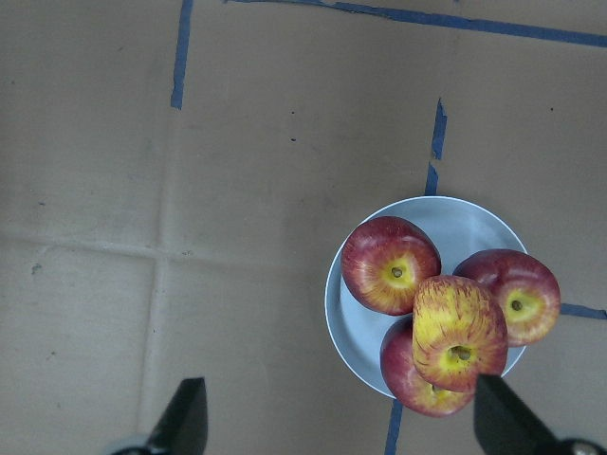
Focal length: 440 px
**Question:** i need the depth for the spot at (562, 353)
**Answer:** It's about 399 mm away.

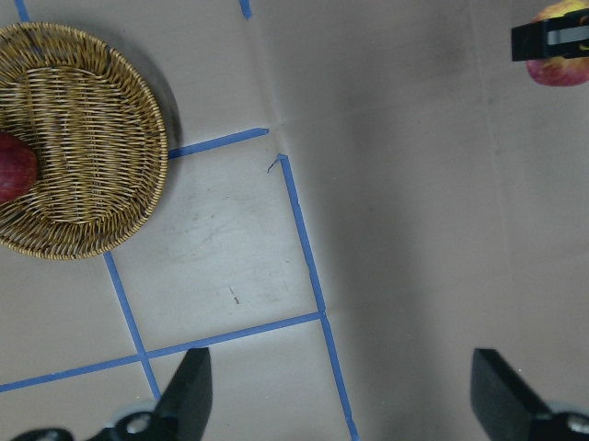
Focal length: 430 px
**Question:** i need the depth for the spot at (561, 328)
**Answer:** It's about 536 mm away.

